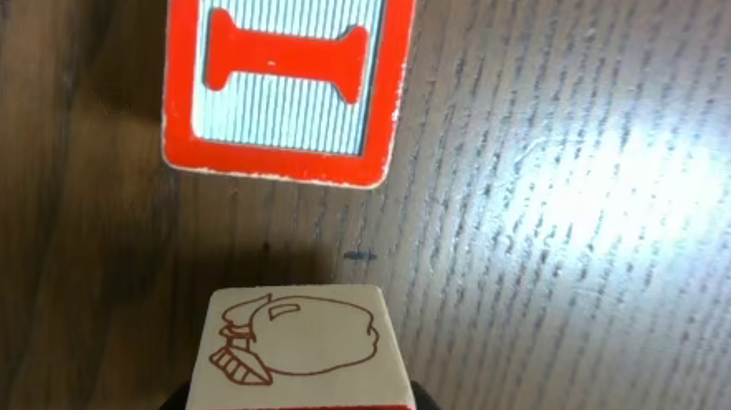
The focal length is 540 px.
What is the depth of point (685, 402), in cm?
12.0
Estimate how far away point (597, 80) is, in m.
0.099
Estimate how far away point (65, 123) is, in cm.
9.7
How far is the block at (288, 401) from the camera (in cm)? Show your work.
Physical size ≈ 3.0 cm
Edges: (187, 401), (414, 401)
Size in pixels = 414 − 187 = 227 px
Depth = focal length × physical size / size in pixels = 540 × 3.0 / 227 = 7.1 cm
